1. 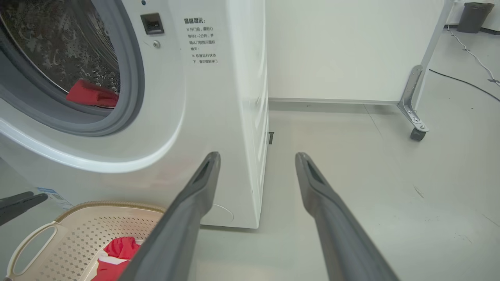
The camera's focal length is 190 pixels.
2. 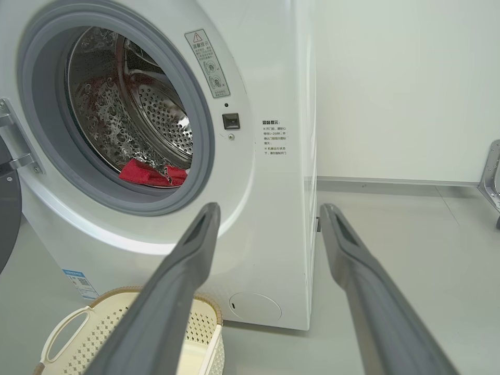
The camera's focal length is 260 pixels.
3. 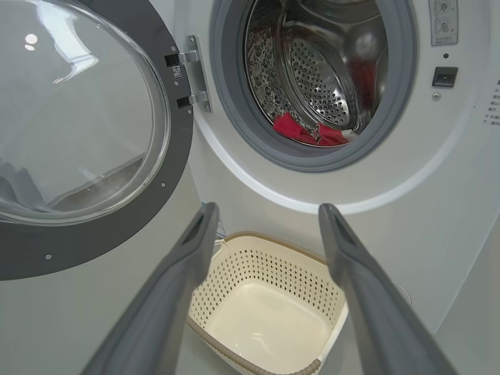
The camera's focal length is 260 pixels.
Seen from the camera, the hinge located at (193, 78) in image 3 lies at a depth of 0.472 metres.
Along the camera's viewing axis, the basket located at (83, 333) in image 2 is 0.468 metres out.
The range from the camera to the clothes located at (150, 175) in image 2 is 0.506 metres.
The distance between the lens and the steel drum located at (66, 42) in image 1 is 0.474 metres.
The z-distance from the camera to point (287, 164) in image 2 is 0.321 metres.
